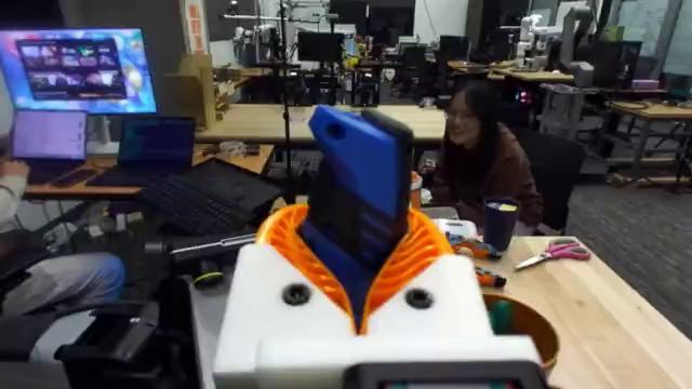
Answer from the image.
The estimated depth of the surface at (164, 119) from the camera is 5.8ft.
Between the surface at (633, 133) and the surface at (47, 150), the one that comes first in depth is the surface at (47, 150).
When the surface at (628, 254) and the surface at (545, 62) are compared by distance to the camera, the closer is the surface at (628, 254).
